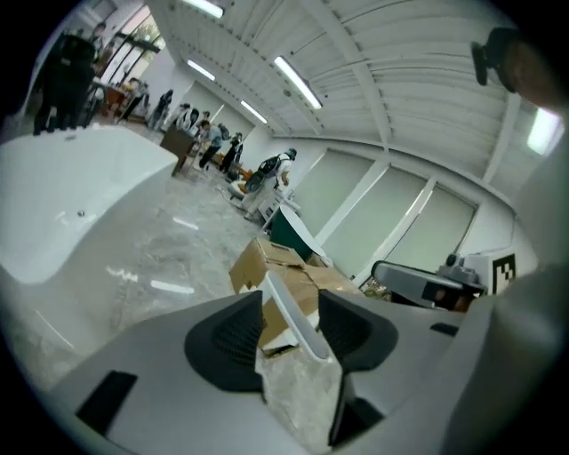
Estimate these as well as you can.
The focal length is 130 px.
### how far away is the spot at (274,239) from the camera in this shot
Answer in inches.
83.8 in

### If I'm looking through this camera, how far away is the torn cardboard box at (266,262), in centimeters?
88.9 cm

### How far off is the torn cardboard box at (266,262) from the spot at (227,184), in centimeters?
354.2 cm

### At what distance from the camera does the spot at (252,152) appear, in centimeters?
487.5 cm

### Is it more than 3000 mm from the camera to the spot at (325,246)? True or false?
false

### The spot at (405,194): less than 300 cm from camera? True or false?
true

